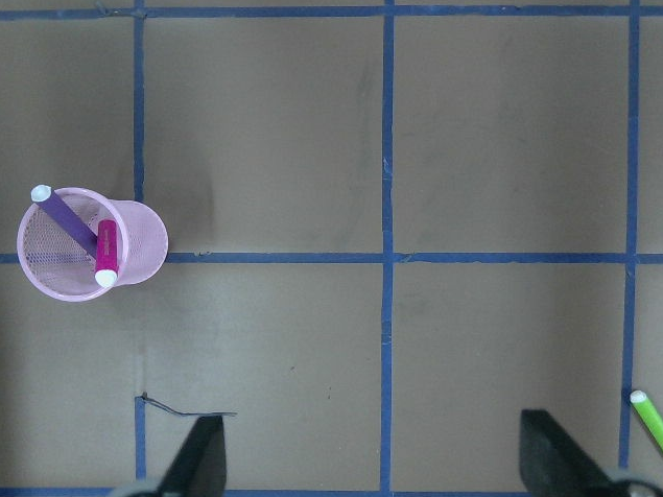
- Checking: how far is point (542, 481) from point (173, 40)?
a. 0.858 m b. 0.484 m
- b.
- How far apart, point to point, are point (590, 17) and point (282, 185)?
a. 0.222 m b. 0.524 m c. 0.341 m
- c.
- Need the closer of point (542, 481) and point (282, 185) to the camera.
a. point (542, 481) b. point (282, 185)
- a.
- How far is point (578, 393) located from point (149, 351)?
a. 0.430 m b. 0.653 m
- a.
